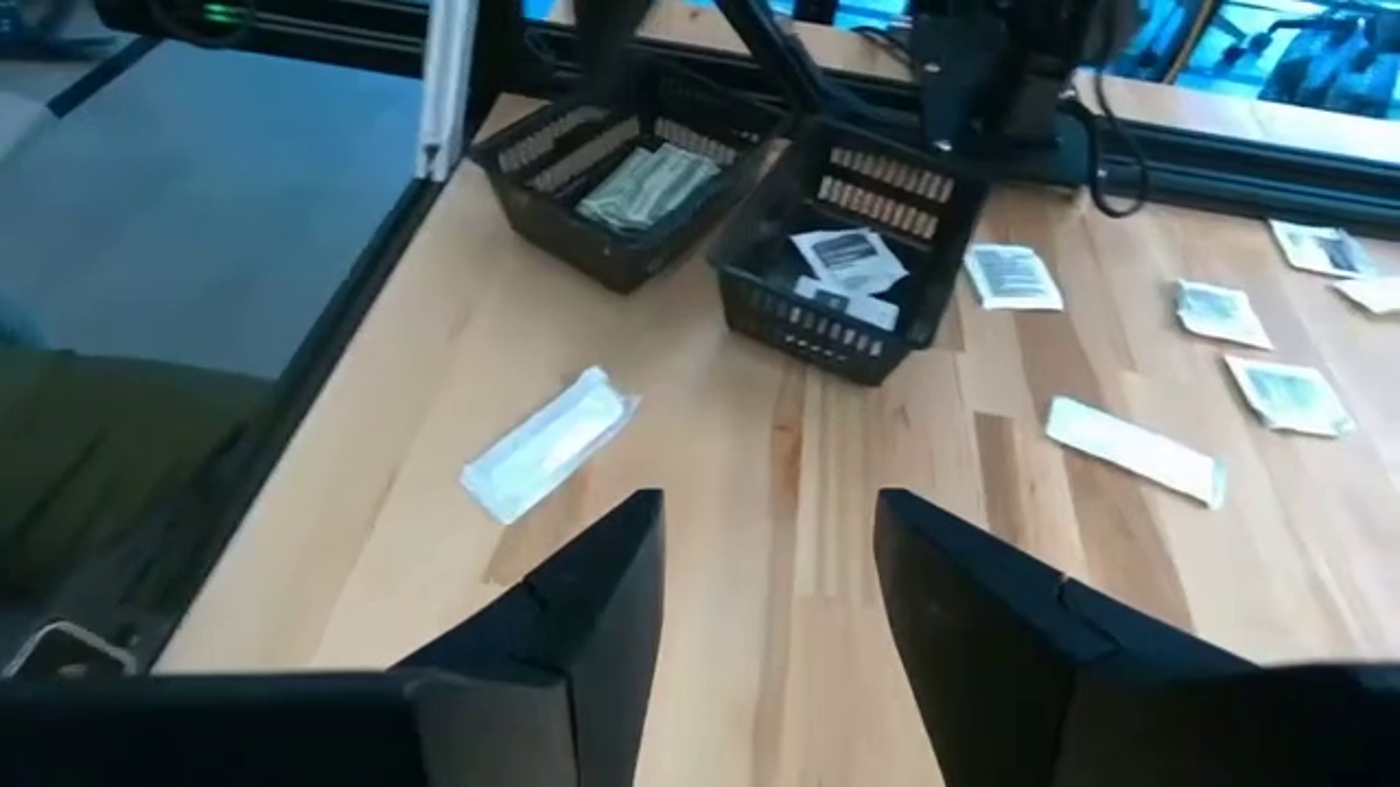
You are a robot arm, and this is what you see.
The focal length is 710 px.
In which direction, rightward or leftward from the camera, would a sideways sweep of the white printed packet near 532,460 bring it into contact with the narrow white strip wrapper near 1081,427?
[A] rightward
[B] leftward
[A] rightward
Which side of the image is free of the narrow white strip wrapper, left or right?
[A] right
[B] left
[B] left
